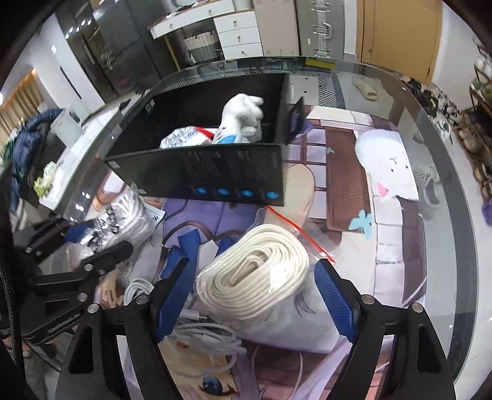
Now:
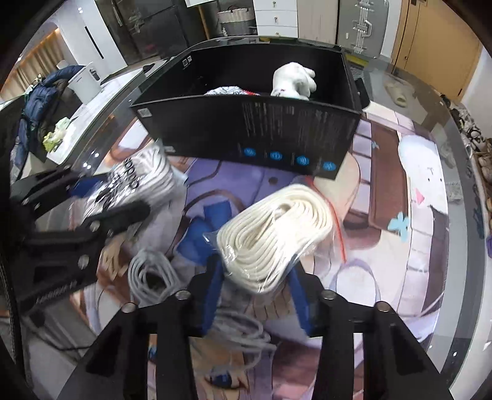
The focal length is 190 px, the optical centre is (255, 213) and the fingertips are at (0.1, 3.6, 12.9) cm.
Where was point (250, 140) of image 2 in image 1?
[198, 181]
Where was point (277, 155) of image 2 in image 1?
[224, 191]
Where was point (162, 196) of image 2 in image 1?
[142, 235]
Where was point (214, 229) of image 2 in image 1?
[188, 254]
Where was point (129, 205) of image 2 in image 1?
[115, 246]
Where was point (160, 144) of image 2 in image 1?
[135, 187]
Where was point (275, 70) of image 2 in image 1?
[225, 103]
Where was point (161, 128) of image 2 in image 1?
[131, 176]
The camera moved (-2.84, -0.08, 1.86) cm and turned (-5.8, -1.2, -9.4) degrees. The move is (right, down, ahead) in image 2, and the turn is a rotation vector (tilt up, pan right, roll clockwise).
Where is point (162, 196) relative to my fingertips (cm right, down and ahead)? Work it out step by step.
Same point in image 1: (142, 235)
Lens distortion: too large to triangulate
Estimated depth ~ 12.7 cm
Right of the camera ~ -6.8 cm
Down from the camera ~ -1.2 cm
From the fingertips = (right, down, depth) - fingertips = (-6.8, -1.2, 12.7) - (0.1, 3.6, 12.9) = (-6.9, -4.8, -0.2) cm
Between the fingers? no
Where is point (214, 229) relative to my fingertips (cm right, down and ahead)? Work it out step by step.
Same point in image 1: (188, 254)
Lens distortion: too large to triangulate
Estimated depth ~ 14.3 cm
Right of the camera = (x - centre x) * depth / focal length = (214 - 255) * 14.3 / 190 = -3.1 cm
Down from the camera = (y - centre y) * depth / focal length = (229 - 213) * 14.3 / 190 = 1.2 cm
From the fingertips = (right, down, depth) - fingertips = (-3.1, 1.2, 14.3) - (0.1, 3.6, 12.9) = (-3.2, -2.4, 1.4) cm
Between the fingers? no
